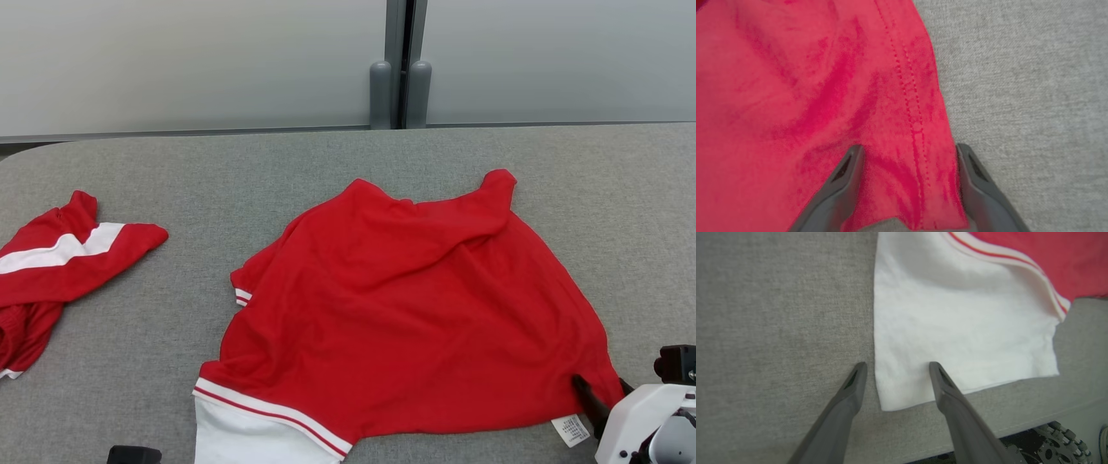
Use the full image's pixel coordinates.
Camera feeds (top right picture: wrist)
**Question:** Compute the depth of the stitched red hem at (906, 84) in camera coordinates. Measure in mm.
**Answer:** 104 millimeters.

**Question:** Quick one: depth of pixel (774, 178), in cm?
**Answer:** 11.1 centimeters.

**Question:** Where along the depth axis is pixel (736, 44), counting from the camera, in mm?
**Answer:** 139 millimeters.

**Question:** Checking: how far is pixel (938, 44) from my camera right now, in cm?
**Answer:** 11.2 centimeters.

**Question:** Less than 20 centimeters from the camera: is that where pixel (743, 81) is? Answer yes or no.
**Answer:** Yes.

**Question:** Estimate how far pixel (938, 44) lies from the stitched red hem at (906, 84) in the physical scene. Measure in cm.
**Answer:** 2.7 centimeters.

